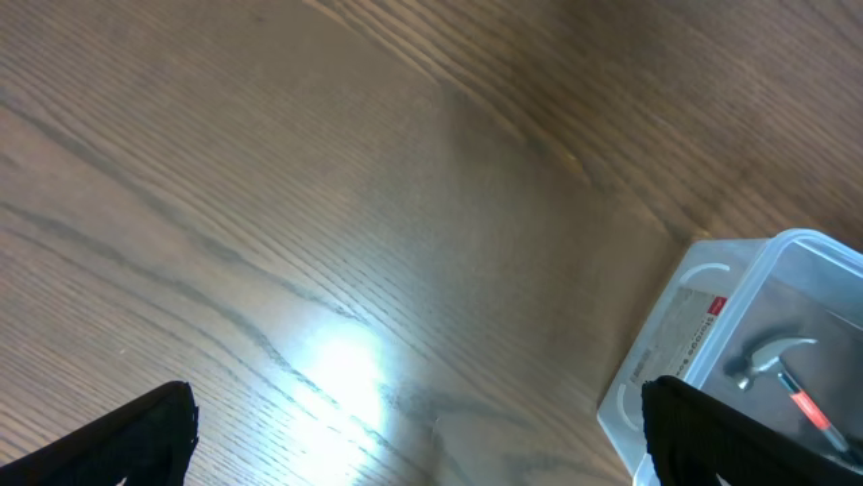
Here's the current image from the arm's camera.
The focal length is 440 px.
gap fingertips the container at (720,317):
22 cm.
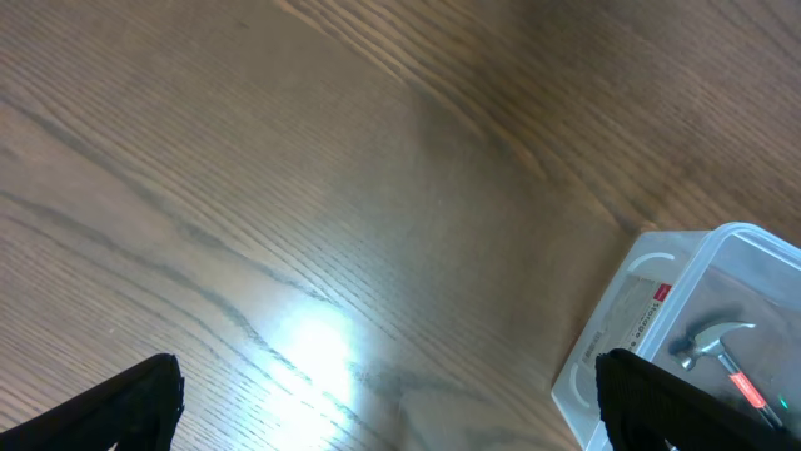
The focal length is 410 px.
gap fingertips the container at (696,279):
23 cm.
